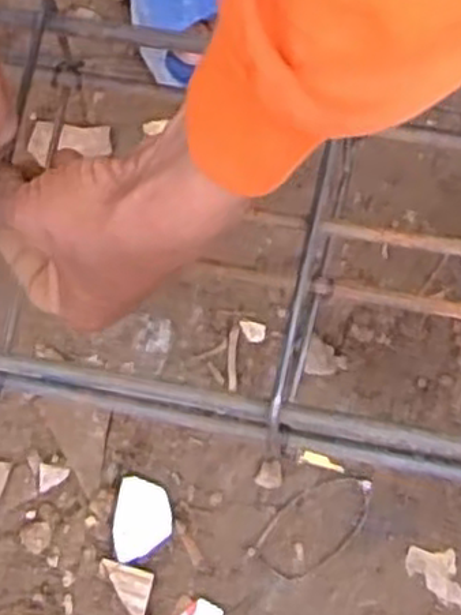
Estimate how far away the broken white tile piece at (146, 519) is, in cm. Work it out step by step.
Opposite edges: (136, 475), (136, 562)
Physical size ≈ 6.2 cm
Apparent size = 562 - 475 = 87 px
Focal length ≈ 910 px
Depth = focal length × physical size / apparent size = 910 × 6.2 / 87 = 64.9 cm
